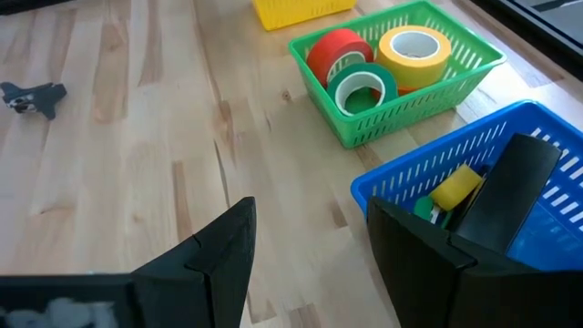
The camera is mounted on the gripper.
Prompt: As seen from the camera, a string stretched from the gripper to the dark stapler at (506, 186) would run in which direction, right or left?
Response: Right

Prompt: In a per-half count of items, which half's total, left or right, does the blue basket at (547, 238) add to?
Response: Right

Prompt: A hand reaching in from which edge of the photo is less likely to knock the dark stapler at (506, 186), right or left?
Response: Left

